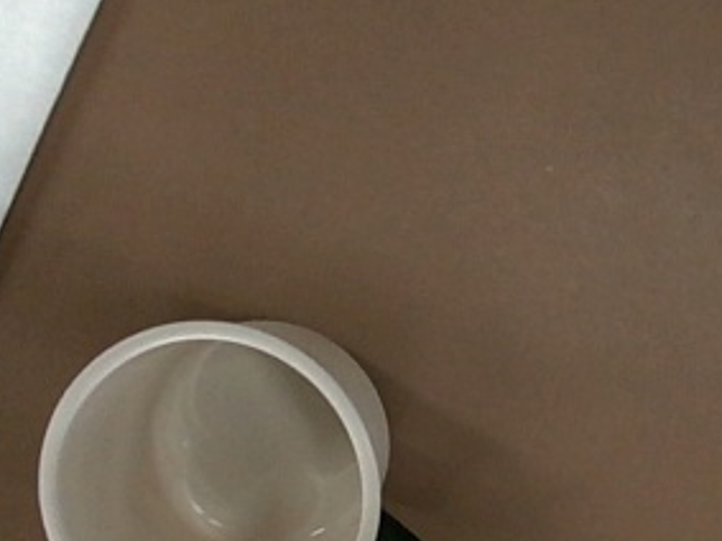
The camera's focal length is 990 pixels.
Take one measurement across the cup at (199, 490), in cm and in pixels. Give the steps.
Physical span ≈ 9.6 cm
Endpoints: (43, 505), (383, 473)
Span in the image = √((383 - 43)² + (505 - 473)²) = 342 px
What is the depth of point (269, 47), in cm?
33.8
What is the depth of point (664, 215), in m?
0.342
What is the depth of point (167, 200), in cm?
34.5
